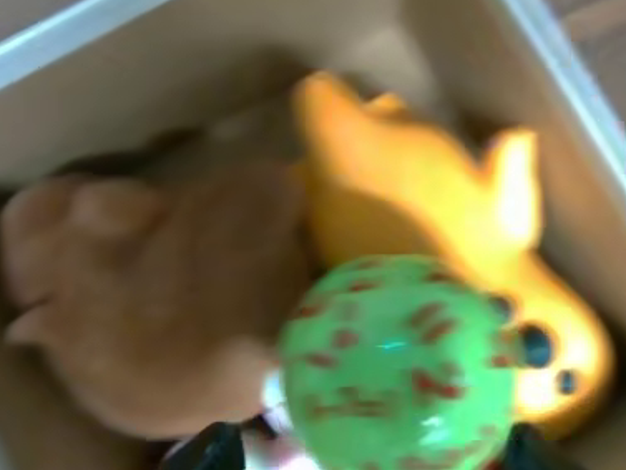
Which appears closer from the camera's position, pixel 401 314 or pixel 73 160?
pixel 401 314

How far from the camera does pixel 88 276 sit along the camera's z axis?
16.9 cm

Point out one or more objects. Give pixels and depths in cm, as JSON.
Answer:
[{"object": "yellow toy", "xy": [492, 244], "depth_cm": 16.8}, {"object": "tan plush toy", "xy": [145, 301], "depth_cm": 16.2}, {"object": "container", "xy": [29, 52], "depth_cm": 16.3}]

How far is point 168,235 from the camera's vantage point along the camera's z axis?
16.3 centimetres

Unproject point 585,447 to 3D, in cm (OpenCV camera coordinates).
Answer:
(8.2, 6.4, 15.2)

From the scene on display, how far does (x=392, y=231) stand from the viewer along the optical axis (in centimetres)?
17.4

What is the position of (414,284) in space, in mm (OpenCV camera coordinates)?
(24, 12, 124)

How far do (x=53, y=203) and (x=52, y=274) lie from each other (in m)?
0.024

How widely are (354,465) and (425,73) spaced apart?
0.592 feet

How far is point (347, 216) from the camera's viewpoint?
17.8cm

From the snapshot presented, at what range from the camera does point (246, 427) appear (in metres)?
0.181

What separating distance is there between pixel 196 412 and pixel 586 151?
0.137m

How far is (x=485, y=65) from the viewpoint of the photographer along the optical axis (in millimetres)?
177

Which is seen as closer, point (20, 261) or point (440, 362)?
point (440, 362)

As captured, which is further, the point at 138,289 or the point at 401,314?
the point at 138,289

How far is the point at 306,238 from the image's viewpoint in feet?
0.591

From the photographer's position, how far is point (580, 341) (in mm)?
155

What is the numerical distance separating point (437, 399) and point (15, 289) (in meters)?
0.139
